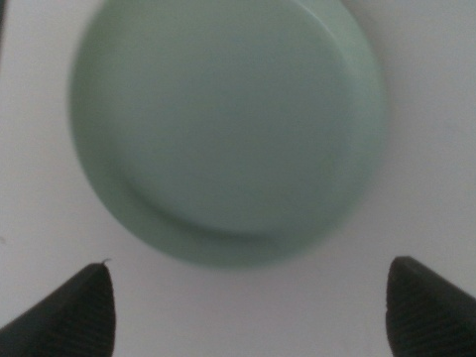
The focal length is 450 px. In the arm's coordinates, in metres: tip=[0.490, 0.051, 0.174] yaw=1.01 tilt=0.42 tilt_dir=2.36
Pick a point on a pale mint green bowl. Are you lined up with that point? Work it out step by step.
Pale mint green bowl: at (228, 102)
Going straight down, the gripper lands at: (222, 233)
Gap right in the image: about 0.007 m
Gap up in the image: about 0.081 m
Image right, in the arm's axes = (cos(yaw), sin(yaw)) = (cos(1.01), sin(1.01)) = (0.532, 0.847)
Image up, in the arm's axes = (-sin(yaw), cos(yaw)) = (-0.847, 0.532)
Move = gap right * image right + gap up * image up = 0.007 * (0.532, 0.847) + 0.081 * (-0.847, 0.532) = (-0.065, 0.049) m
New position = tip + move = (0.490, 0.051) + (-0.065, 0.049) = (0.425, 0.100) m
Distance to move = sqrt((-0.065)^2 + 0.049^2) = 0.081 m
Lined up (within 0.02 m)? 0.081 >= 0.02, so no
